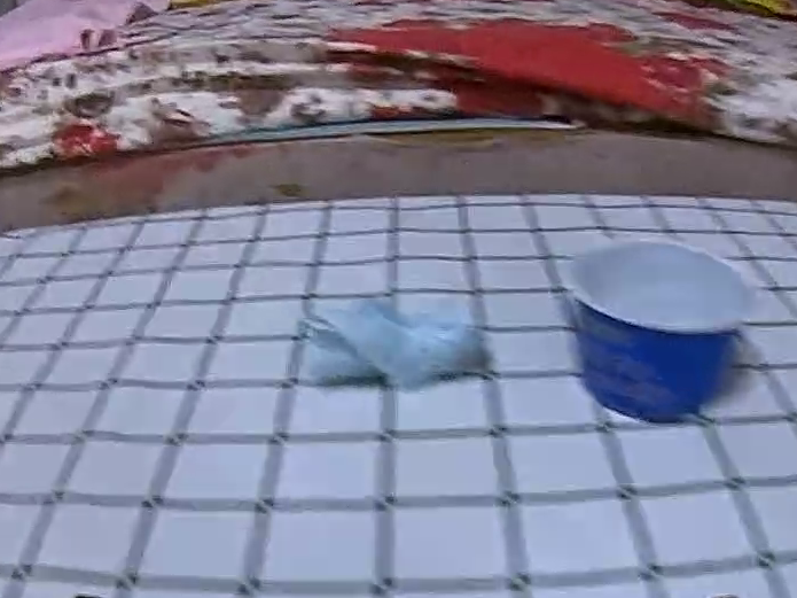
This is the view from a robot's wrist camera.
Query: Relative to the crumpled light-blue tissue, tell me if the blue cup is right or left in the image.
Options: right | left
Result: right
Query: Is the gripper opening of 1 cm too narrow to fit around the crumpled light-blue tissue?
Options: No | Yes
Result: Yes
